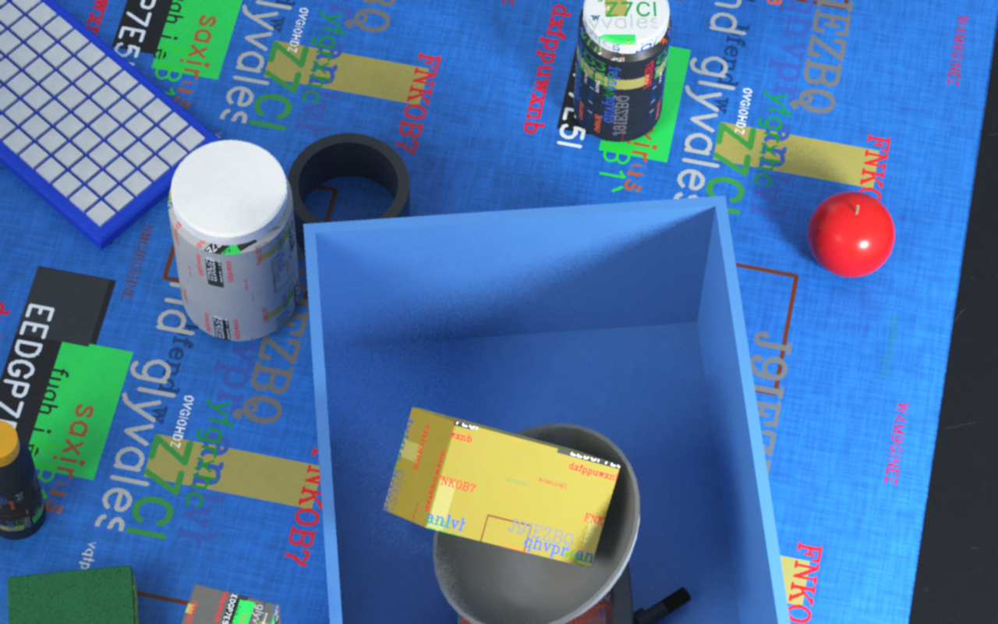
the jar seen at [234, 240] z-depth:
2.06 metres
distance from camera to point [986, 362]:
2.92 metres
range to point [26, 368]:
2.17 metres
